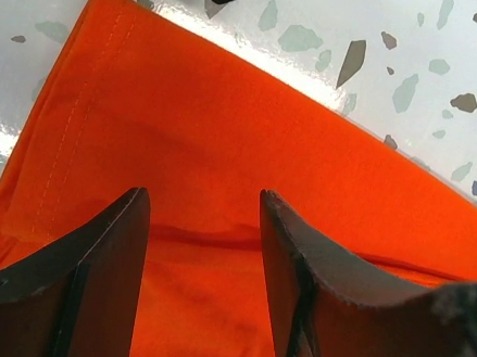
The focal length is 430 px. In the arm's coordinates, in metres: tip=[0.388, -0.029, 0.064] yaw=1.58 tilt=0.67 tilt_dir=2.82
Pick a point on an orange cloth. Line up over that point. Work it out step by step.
Orange cloth: pixel (146, 106)
Where the gripper would land: (181, 159)
Gap right in the image: about -0.015 m
Gap up in the image: about 0.025 m
Image right, in the arm's axes = (cos(yaw), sin(yaw)) = (cos(1.58), sin(1.58)) = (-0.009, 1.000)
Image up, in the arm's axes = (-sin(yaw), cos(yaw)) = (-1.000, -0.009)
Move = gap right * image right + gap up * image up = -0.015 * (-0.009, 1.000) + 0.025 * (-1.000, -0.009) = (-0.025, -0.015) m
Target = tip + move = (0.388, -0.029) + (-0.025, -0.015) = (0.363, -0.044) m
Length of the move = sqrt((-0.025)^2 + (-0.015)^2) = 0.029 m
Lined up before the move (within 0.02 m)? 0.029 >= 0.02, so no
